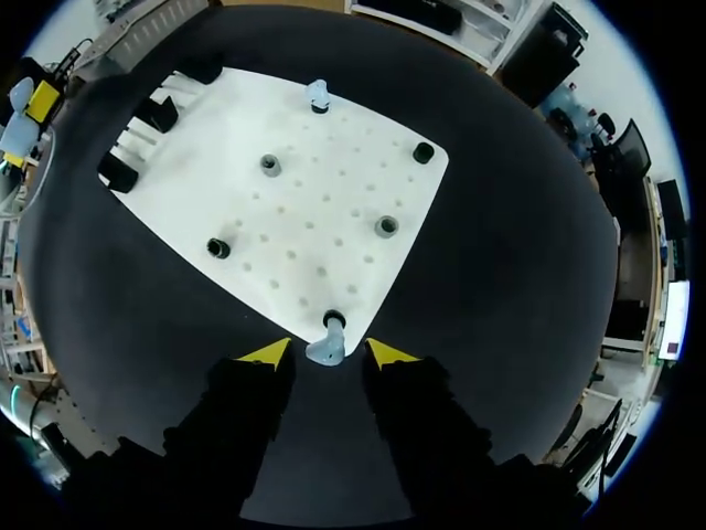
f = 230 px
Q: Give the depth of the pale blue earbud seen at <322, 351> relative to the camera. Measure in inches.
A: I'd estimate 3.8 in.
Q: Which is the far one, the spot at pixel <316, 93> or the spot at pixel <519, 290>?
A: Probably the spot at pixel <519, 290>.
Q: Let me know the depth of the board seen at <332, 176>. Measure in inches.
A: Roughly 5.6 in.
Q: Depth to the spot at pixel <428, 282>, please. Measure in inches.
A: It's 5.6 in away.
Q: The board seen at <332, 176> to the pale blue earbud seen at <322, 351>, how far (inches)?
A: About 4.1 in.
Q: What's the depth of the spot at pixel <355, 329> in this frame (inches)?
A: The depth is 5.3 in.
